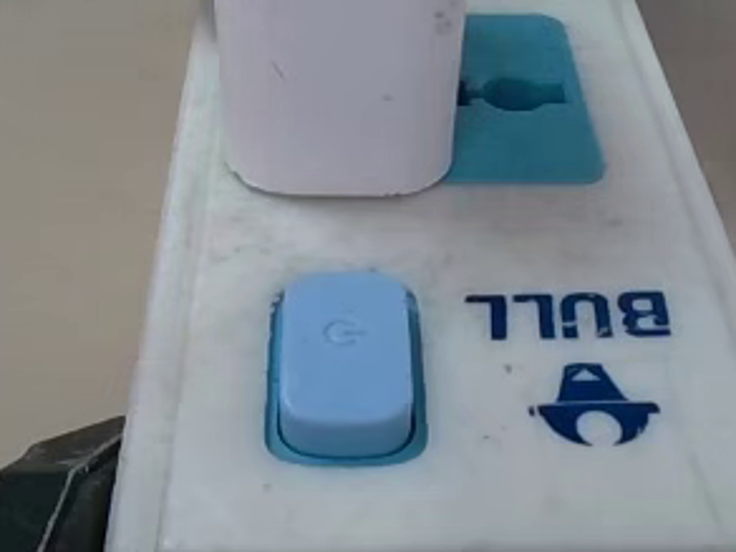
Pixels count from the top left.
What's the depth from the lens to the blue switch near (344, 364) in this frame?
8 cm.
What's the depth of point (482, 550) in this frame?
7 cm.
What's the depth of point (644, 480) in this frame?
7 cm.
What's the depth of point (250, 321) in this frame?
9 cm.
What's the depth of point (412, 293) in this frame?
9 cm.
